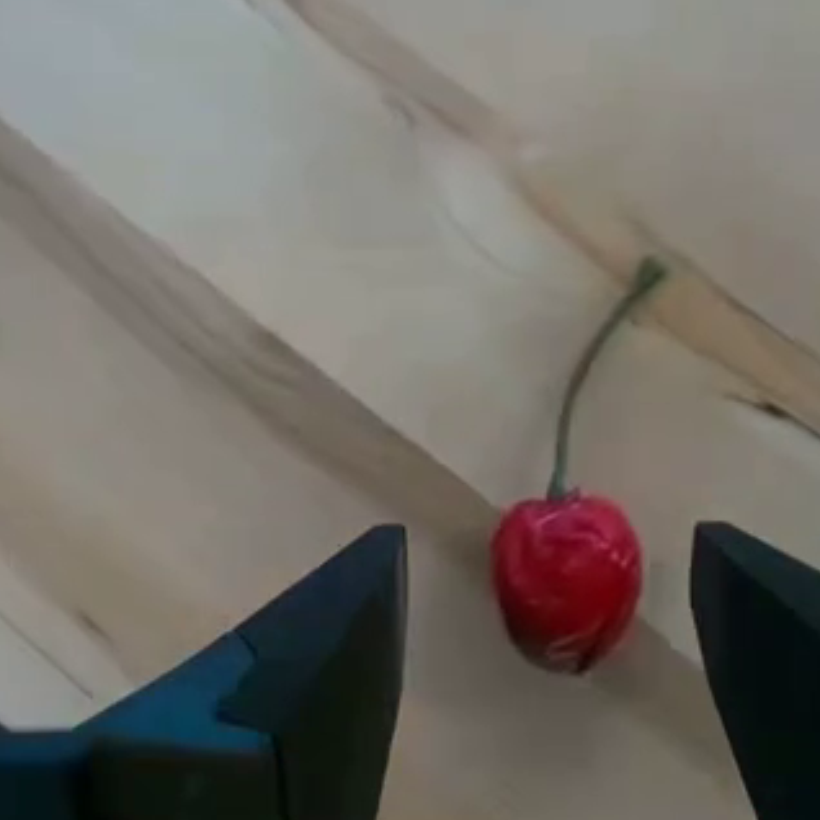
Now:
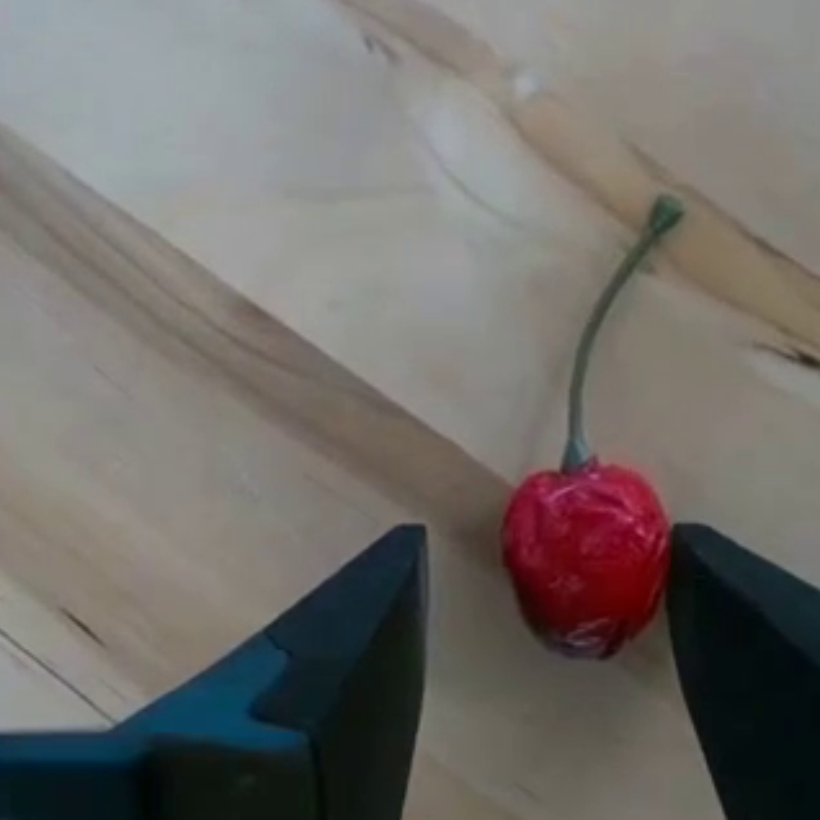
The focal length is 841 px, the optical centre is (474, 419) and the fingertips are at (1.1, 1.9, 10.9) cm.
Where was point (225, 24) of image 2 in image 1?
[259, 80]
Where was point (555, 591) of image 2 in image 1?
[536, 608]
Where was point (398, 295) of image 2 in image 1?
[405, 333]
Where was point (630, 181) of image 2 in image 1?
[622, 242]
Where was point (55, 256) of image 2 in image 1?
[89, 278]
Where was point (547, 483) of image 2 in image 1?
[534, 510]
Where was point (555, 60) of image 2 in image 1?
[562, 133]
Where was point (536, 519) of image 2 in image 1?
[523, 542]
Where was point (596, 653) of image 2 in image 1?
[572, 667]
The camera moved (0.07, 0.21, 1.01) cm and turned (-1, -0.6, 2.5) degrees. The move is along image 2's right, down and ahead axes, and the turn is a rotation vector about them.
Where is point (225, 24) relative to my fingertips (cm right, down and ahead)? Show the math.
In image 1: (259, 80)
Lens distortion: small
Corrected for the turn = (259, 80) rotated by (1, 0.6, -2.5) degrees = (252, 73)
Shift in y = 73 - 24 = 49 px
Pixels from centre = 73 - 419 = -346 px
Depth = (focal length * move down - pixels from centre * move ahead) / shift = (841 * 0.21 - (-346) * 1.01) / 49 = (176.61 - (-349.46)) / 49 = 526.07 / 49 = 10.7 cm
Right of the camera = (x - centre x) * depth / focal length = (225 - 474) * 10.7 / 841 = -3.2 cm
Down from the camera = (y - centre y) * depth / focal length = (24 - 419) * 10.7 / 841 = -5.0 cm
Offset = (right, down, depth) - fingertips = (-3.2, -5.0, 10.7) - (1.1, 1.9, 10.9) = (-4.3, -6.9, -0.2) cm
Would the fingertips close on that exact spot? no
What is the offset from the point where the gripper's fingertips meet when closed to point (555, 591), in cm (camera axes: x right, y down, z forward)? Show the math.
In image 1: (536, 608)
Lens distortion: small
Corrected for the turn = (536, 608) rotated by (1, 0.6, -2.5) degrees = (552, 590)
Shift in x = 552 - 555 = -3 px, too small to triangulate
Estimated depth: about 10.2 cm
Right of the camera = (x - centre x) * depth / focal length = (555 - 474) * 10.2 / 841 = 1.0 cm
Down from the camera = (y - centre y) * depth / focal length = (591 - 419) * 10.2 / 841 = 2.1 cm
Offset = (right, down, depth) - fingertips = (1.0, 2.1, 10.2) - (1.1, 1.9, 10.9) = (-0.1, 0.2, -0.7) cm
Would the fingertips close on that exact spot? yes
